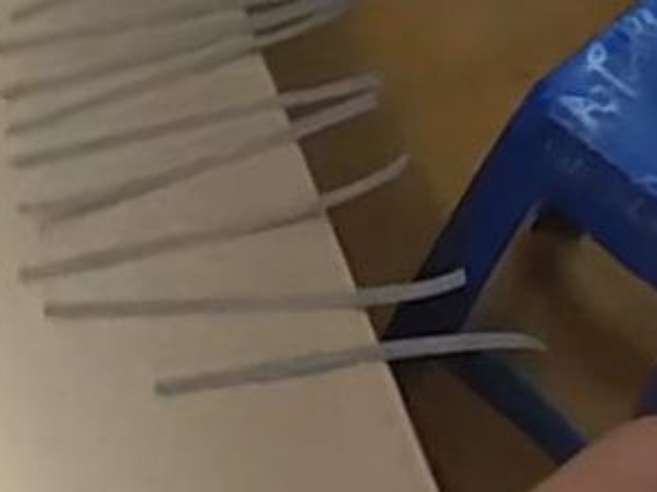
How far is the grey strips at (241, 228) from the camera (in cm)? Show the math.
Edge pixels: (21, 282), (405, 167)
True span ≈ 18.6 cm
Span in pixels = √((405 − 21)² + (282 − 167)²) = 401 px
Focal length ≈ 1220 px
Depth = focal length × true span ÷ span in pixels = 1220 × 18.6 ÷ 401 = 56.6 cm
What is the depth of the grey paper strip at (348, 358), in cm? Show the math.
Edge pixels: (152, 385), (531, 338)
True span ≈ 16.9 cm
Span in pixels = √((531 − 152)² + (385 − 338)²) = 382 px
Depth = focal length × true span ÷ span in pixels = 1220 × 16.9 ÷ 382 = 54.0 cm
